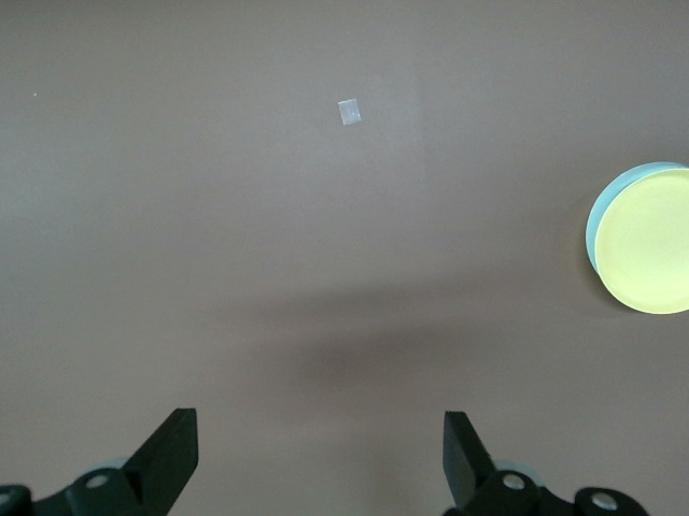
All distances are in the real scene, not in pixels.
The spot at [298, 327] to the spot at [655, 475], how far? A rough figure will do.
Approximately 550mm.

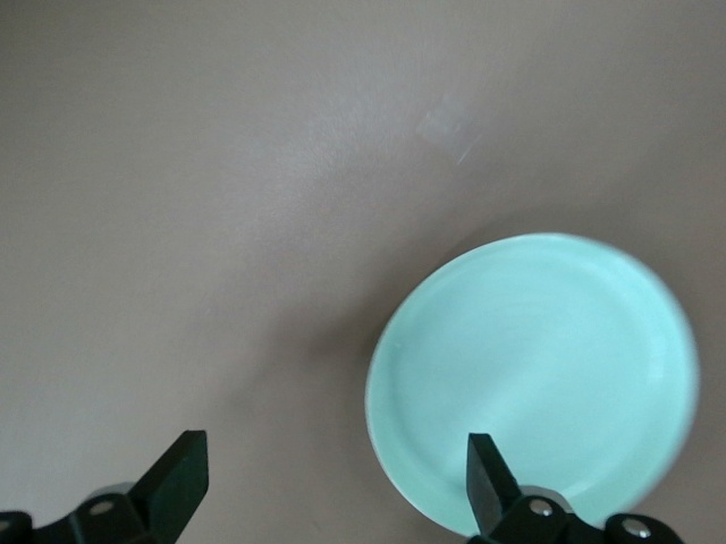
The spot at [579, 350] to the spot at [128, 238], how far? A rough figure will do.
Approximately 255mm.

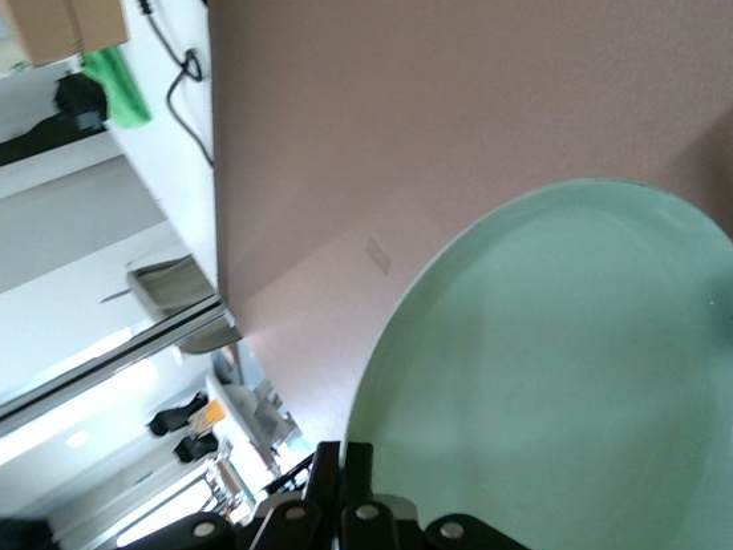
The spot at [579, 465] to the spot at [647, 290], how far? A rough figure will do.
Approximately 69mm.

